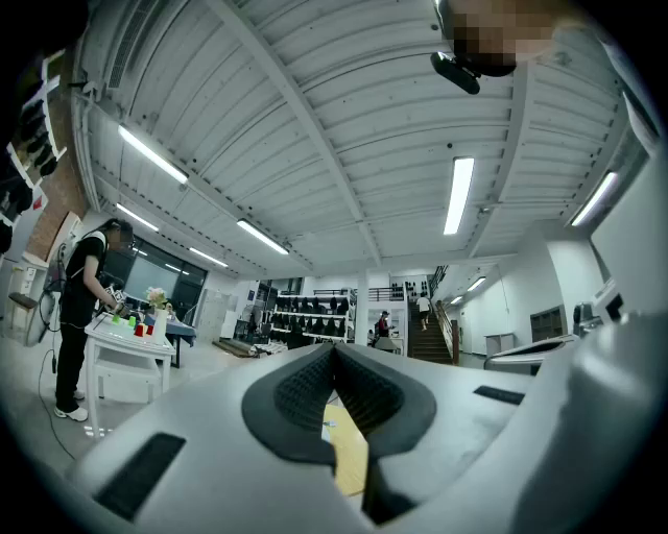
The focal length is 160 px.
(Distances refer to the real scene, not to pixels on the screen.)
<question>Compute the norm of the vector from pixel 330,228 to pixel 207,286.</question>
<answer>roughly 4.85 metres</answer>
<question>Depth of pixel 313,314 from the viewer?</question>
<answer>Approximately 3.42 metres.</answer>
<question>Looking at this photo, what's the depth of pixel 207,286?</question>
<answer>It's 4.65 metres away.</answer>
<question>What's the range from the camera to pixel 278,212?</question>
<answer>Its depth is about 2.64 metres.</answer>
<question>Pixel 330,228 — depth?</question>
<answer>Pixel 330,228 sits about 2.89 metres away.</answer>
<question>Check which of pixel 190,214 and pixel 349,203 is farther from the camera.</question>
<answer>Pixel 190,214.</answer>
